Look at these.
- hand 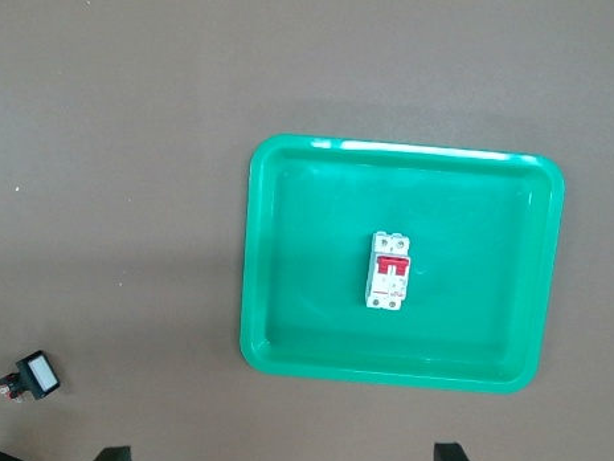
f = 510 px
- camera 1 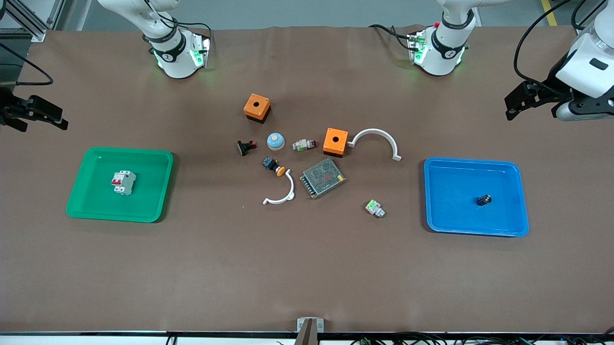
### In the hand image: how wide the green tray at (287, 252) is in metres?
0.333

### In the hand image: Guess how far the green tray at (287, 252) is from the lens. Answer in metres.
0.583

